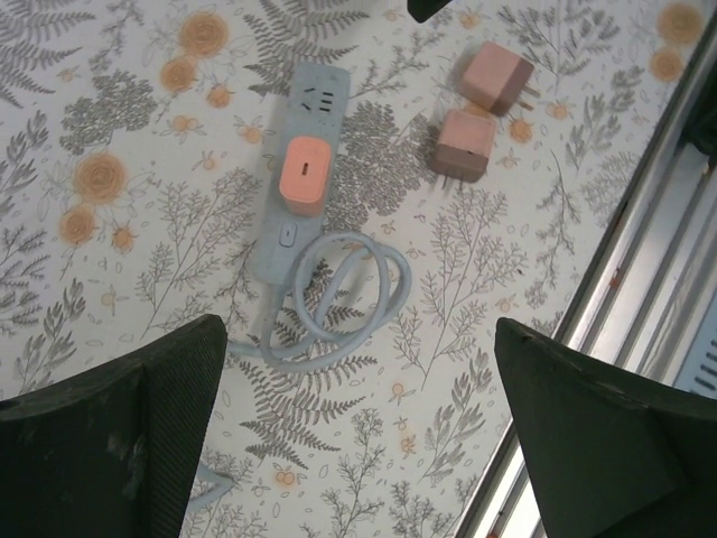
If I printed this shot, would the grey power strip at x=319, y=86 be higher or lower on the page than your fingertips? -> Higher.
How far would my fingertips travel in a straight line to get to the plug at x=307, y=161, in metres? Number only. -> 0.160
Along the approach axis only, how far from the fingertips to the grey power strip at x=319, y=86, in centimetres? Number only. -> 24.1
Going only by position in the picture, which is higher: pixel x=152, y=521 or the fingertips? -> The fingertips.
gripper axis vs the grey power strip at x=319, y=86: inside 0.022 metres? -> No.
